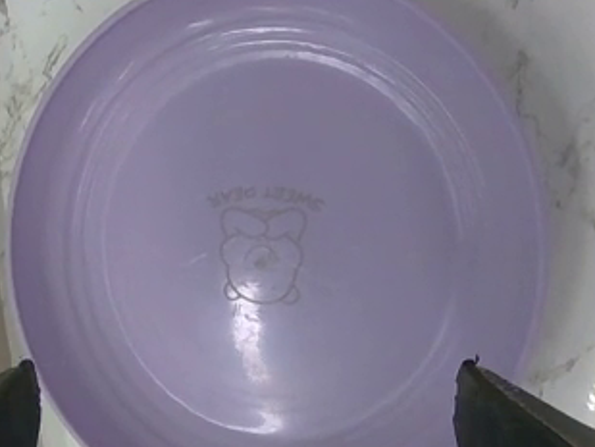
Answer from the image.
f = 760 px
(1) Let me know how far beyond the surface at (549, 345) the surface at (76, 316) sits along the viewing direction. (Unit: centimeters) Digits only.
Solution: 4.2
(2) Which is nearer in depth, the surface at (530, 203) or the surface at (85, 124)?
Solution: surface at (530, 203)
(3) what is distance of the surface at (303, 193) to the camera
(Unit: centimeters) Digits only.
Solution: 28.0
